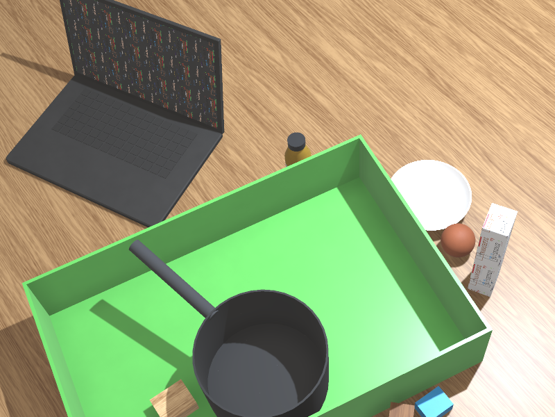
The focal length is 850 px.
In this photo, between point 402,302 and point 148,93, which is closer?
point 402,302

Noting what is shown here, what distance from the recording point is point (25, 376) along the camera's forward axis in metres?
1.378

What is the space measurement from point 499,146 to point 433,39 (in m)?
0.284

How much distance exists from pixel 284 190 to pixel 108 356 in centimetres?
40.1

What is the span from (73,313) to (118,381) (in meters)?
0.151

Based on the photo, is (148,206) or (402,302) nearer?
(402,302)

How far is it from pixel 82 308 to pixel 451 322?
2.002ft

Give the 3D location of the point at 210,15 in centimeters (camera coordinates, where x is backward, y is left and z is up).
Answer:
(-177.2, 14.0, 40.1)

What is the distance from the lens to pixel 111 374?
136.4 cm

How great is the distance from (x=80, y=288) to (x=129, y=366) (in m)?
0.155

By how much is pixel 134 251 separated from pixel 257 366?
10.40 inches

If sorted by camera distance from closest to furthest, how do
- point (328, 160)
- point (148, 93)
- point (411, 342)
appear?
point (411, 342), point (328, 160), point (148, 93)

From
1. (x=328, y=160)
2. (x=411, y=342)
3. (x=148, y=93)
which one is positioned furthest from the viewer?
(x=148, y=93)

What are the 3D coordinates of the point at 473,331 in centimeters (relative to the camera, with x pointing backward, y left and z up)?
(-129.1, -29.8, -18.6)

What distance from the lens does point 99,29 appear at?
1570mm

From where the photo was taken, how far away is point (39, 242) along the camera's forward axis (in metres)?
1.511

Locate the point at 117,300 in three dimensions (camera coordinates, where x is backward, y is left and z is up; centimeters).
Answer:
(-143.4, 27.0, -15.5)

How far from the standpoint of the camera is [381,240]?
145.4 cm

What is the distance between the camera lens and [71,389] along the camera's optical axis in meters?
1.309

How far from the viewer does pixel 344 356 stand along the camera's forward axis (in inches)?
53.05

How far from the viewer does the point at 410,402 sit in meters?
1.303

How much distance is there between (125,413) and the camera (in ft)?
4.357
